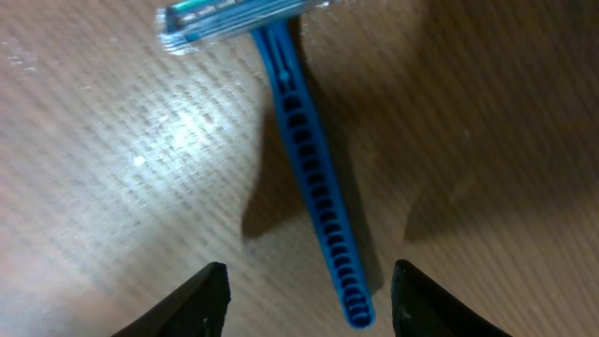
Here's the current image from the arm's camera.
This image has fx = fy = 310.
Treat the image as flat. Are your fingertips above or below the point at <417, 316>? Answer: Above.
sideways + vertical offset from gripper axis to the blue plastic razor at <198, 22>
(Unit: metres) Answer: Left 0.024 m, then up 0.072 m.
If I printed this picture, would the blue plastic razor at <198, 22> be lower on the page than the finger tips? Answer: No.
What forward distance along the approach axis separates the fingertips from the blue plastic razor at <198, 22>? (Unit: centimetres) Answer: 1.2 cm.
